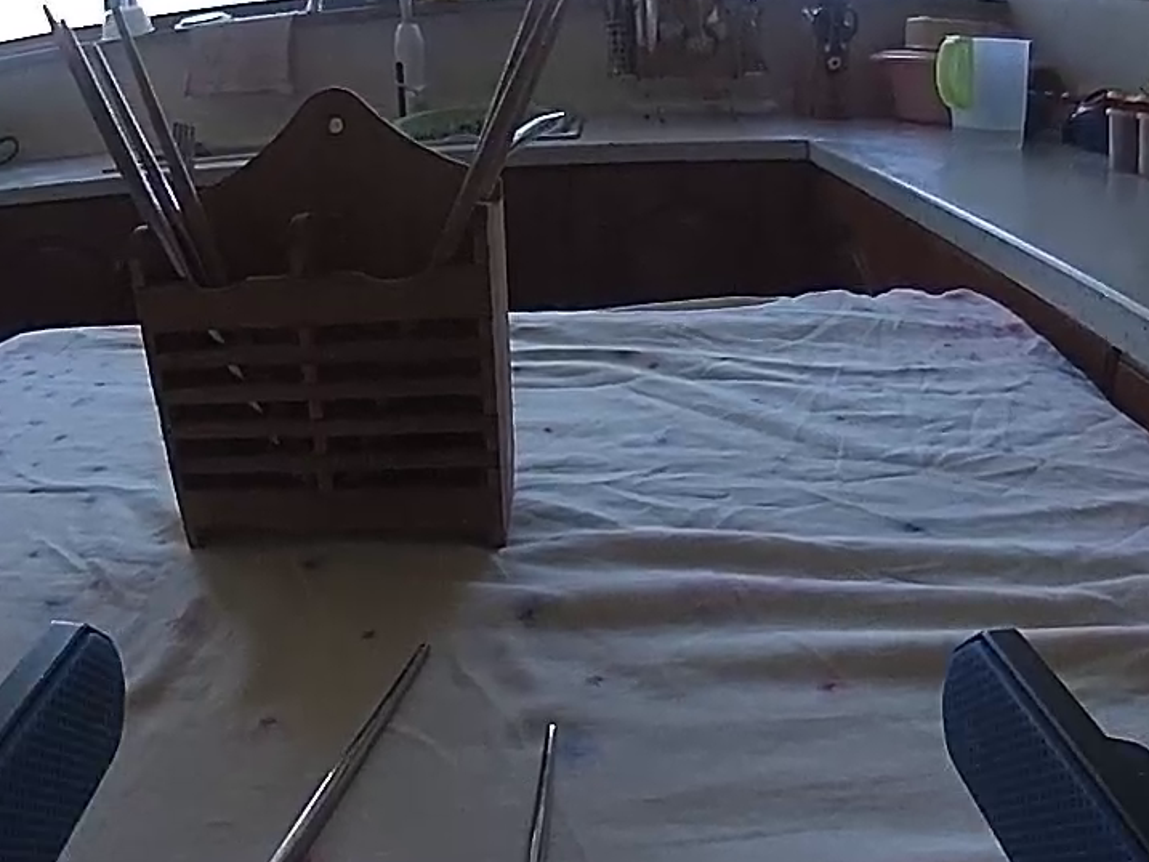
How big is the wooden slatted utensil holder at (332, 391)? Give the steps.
True span ≈ 18.8 cm
Opposite edges: (312, 97), (331, 536)
Span in the image = √((331 − 312)² + (536 − 97)²) = 439 px
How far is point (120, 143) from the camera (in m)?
0.373
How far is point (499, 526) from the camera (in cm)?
39.5
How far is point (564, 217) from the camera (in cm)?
145.0
